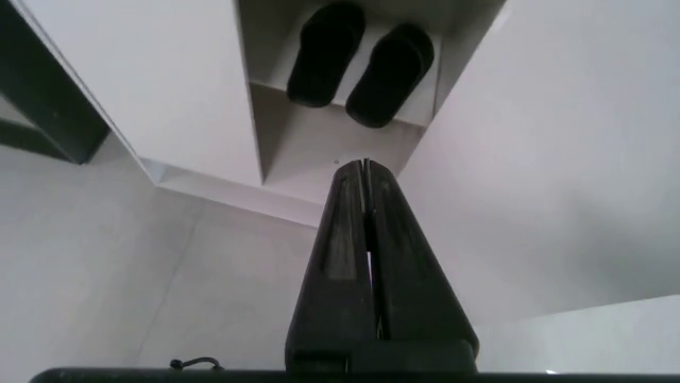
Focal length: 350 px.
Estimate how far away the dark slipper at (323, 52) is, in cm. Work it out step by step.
Real size ~ 9.0 cm
Endpoints: (301, 44), (348, 62)
Size in the image = sqrt((348 - 301)**2 + (62 - 44)**2) = 50 px
Distance = focal length * real size / size in the image = 350 * 9.0 / 50 = 63.0 cm
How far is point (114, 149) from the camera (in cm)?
96.0
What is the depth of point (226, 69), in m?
0.487
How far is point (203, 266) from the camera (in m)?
0.861
